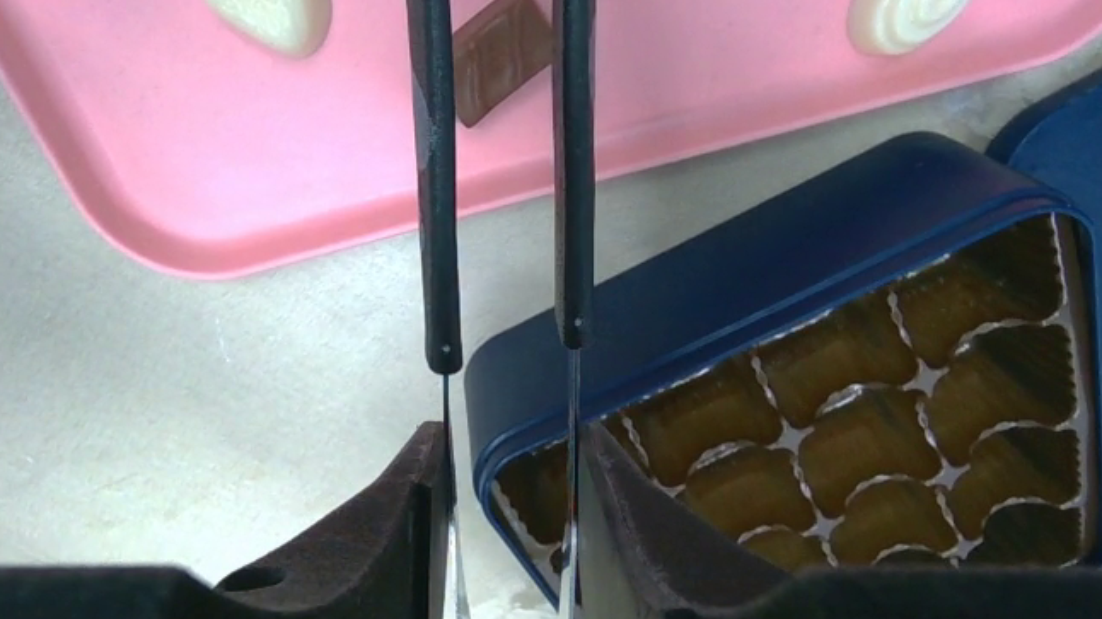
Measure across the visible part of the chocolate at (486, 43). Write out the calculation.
True size: about 2.1 cm
Endpoints: (467, 20), (520, 85)
Size in the image = sqrt((520 - 467)^2 + (85 - 20)^2) = 84 px
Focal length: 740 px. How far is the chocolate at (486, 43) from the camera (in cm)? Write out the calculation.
Depth = focal length * true size / size in the image = 740 * 2.1 / 84 = 18.5 cm
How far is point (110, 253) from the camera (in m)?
0.22
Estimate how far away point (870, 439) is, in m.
0.25
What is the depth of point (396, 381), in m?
0.26
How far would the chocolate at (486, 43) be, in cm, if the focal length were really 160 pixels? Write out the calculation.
Depth = focal length * true size / size in the image = 160 * 2.1 / 84 = 4.0 cm
